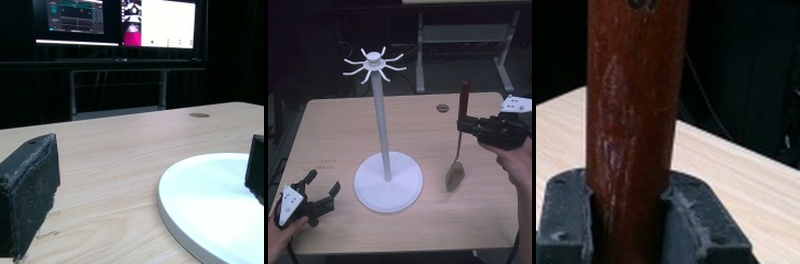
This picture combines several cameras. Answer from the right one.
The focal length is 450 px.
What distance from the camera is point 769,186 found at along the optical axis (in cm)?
54.7

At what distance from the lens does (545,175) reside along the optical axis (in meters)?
0.553

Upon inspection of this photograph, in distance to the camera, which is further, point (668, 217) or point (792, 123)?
point (792, 123)

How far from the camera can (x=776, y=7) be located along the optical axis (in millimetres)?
1411

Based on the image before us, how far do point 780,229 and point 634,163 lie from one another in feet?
1.385

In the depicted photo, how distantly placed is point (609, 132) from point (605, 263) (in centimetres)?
3.0

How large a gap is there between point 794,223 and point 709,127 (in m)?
1.219

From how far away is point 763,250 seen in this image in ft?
1.486

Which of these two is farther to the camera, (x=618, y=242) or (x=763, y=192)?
(x=763, y=192)

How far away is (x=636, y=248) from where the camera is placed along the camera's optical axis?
0.093m

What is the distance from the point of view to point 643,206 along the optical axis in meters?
0.089

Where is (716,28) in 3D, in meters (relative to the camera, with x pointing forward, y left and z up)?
(1.552, -0.144, 0.333)

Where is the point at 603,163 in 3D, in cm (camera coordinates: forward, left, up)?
(8.7, 1.3, -0.6)

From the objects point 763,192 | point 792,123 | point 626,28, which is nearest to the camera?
point 626,28

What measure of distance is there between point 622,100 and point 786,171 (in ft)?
1.691

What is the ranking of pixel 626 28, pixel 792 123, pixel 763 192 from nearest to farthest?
pixel 626 28 < pixel 763 192 < pixel 792 123

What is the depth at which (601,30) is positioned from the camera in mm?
79

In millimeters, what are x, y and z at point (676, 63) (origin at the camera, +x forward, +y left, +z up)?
(83, -1, 12)

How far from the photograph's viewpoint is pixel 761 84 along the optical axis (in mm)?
1522

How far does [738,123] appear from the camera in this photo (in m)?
1.619

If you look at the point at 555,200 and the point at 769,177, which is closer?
the point at 555,200

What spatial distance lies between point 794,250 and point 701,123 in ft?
4.160

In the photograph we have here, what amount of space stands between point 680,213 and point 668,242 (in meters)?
0.010
